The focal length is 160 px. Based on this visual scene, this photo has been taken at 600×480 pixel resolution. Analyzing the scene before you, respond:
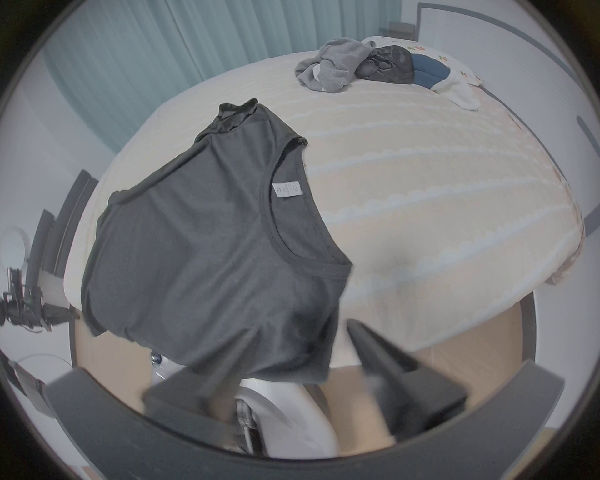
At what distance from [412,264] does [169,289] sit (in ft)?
0.903

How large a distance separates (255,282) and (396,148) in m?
0.254

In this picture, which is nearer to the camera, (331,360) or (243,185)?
(331,360)

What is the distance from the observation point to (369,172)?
0.185 meters

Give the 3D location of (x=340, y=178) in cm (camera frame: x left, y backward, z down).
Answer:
(-4.9, -18.8, -7.6)

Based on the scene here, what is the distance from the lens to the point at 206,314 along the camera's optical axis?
0.144 metres

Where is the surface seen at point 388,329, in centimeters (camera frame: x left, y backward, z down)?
(-7.9, -12.2, 7.9)

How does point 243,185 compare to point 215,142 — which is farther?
point 215,142

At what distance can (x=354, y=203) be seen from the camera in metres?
0.171

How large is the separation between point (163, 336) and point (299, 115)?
0.404 meters

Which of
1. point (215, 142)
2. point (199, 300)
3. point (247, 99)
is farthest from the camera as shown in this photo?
point (247, 99)

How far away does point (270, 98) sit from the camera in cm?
31.3

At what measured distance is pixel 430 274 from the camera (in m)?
0.128

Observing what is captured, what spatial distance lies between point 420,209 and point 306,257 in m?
0.139

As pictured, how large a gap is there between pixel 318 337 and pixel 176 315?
6.36 inches

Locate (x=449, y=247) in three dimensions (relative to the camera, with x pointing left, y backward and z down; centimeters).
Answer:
(-15.6, -13.2, 0.7)

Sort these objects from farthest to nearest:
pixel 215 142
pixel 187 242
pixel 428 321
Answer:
pixel 215 142, pixel 187 242, pixel 428 321

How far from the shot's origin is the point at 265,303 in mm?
140

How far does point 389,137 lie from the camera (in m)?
0.205

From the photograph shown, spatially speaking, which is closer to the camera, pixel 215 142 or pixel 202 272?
pixel 202 272

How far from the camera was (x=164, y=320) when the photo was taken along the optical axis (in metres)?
0.151

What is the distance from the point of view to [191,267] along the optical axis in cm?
17.0

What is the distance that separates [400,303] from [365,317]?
3.4 cm
